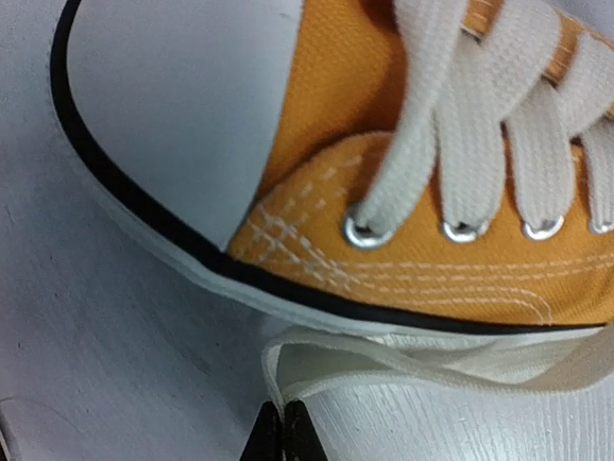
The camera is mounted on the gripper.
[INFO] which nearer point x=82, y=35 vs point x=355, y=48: Point x=355, y=48.
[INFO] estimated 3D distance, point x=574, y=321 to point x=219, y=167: 3.9in.
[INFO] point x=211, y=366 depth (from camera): 3.7in.
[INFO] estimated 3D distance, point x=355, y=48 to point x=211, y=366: 3.4in.
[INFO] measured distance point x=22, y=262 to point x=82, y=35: 2.7in.
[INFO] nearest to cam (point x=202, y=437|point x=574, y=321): Point x=574, y=321.
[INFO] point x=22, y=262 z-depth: 3.3in.
